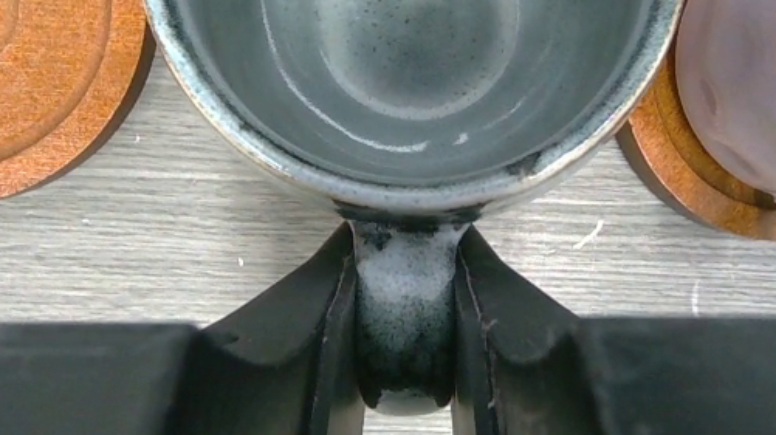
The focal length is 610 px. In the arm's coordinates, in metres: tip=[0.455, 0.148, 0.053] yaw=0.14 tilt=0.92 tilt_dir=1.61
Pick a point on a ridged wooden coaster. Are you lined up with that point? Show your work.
Ridged wooden coaster: pixel (41, 41)
Spot straight below the gripper: (407, 225)
Gap right in the picture ≈ -0.096 m
Gap up in the picture ≈ 0.048 m
Picture right, in the arm's axes = (cos(yaw), sin(yaw)) = (cos(0.14), sin(0.14)) = (0.990, 0.140)
Picture up, in the arm's axes = (-sin(yaw), cos(yaw)) = (-0.140, 0.990)
Move = gap right × picture right + gap up × picture up = -0.096 × (0.990, 0.140) + 0.048 × (-0.140, 0.990) = (-0.102, 0.034) m
Target = tip + move = (0.455, 0.148) + (-0.102, 0.034) = (0.353, 0.182) m
Distance to move = √((-0.102)² + 0.034²) = 0.108 m
Lined up (within 0.02 m)? 0.108 ≥ 0.02, so no
